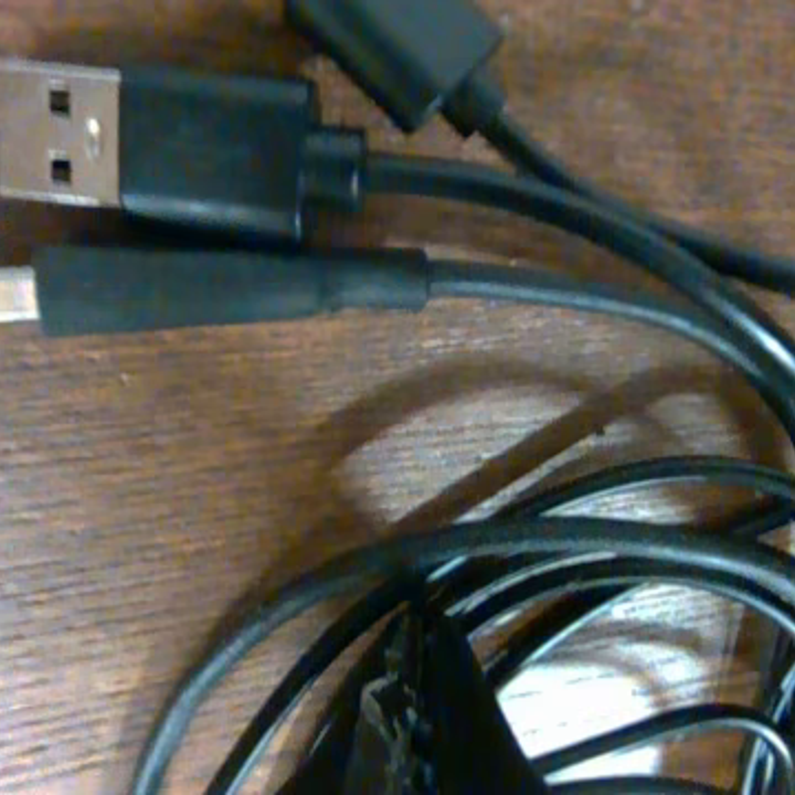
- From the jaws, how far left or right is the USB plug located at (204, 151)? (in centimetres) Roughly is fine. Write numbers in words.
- Left by two centimetres
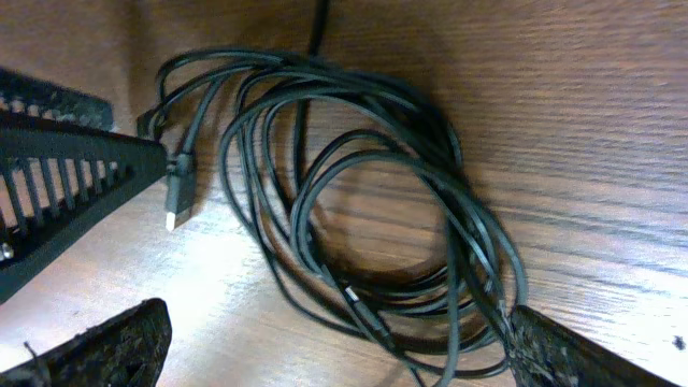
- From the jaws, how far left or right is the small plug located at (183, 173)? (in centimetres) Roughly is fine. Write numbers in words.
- Left by eight centimetres
